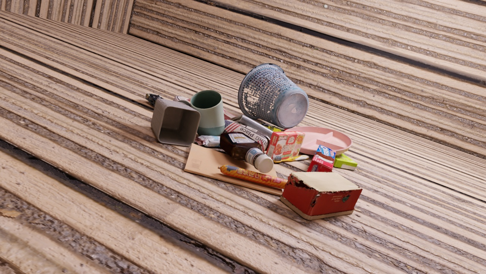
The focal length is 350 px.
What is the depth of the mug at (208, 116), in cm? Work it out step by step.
Edges: (207, 90), (207, 135)
True size ≈ 12.1 cm
Apparent size = 135 − 90 = 45 px
Depth = focal length × true size ÷ apparent size = 350 × 12.1 ÷ 45 = 94.1 cm
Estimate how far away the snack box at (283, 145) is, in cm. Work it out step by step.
Edges: (268, 146), (301, 146)
True size ≈ 9.3 cm
Apparent size = 301 − 268 = 33 px
Depth = focal length × true size ÷ apparent size = 350 × 9.3 ÷ 33 = 98.6 cm
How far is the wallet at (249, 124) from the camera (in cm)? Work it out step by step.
Edges: (235, 116), (272, 133)
True size ≈ 12.3 cm
Apparent size = √((272 − 235)² + (133 − 116)²) = 41 px
Depth = focal length × true size ÷ apparent size = 350 × 12.3 ÷ 41 = 105.0 cm
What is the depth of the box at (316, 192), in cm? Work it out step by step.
Edges: (281, 195), (359, 195)
True size ≈ 16.2 cm
Apparent size = 359 − 281 = 78 px
Depth = focal length × true size ÷ apparent size = 350 × 16.2 ÷ 78 = 72.7 cm
